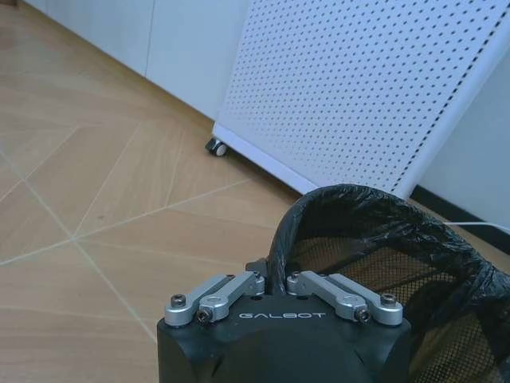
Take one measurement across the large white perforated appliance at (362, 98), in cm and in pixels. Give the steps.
Actual size ≈ 58.7 cm
Opposite edges: (225, 98), (472, 98)
Apparent size = 472 - 225 = 247 px
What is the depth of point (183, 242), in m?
0.623
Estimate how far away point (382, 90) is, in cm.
64.1
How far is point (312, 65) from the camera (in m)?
0.714
